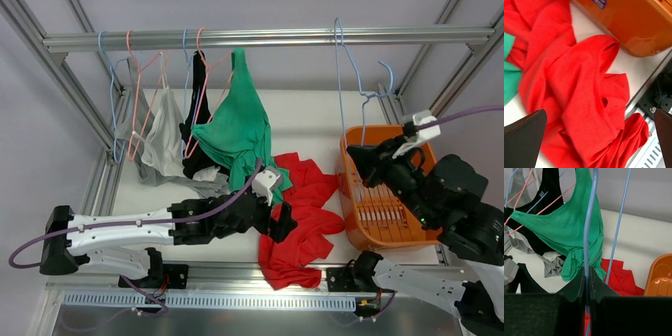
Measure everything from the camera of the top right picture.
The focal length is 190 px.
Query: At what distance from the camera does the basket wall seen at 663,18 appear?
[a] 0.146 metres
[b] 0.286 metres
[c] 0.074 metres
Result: [b] 0.286 metres
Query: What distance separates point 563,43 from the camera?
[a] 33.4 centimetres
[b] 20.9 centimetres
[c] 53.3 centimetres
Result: [a] 33.4 centimetres
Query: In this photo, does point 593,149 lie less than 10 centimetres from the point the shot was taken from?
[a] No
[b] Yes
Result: [a] No
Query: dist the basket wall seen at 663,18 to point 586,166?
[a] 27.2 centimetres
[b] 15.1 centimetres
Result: [a] 27.2 centimetres
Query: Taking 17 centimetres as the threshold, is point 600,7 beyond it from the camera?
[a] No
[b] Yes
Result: [b] Yes
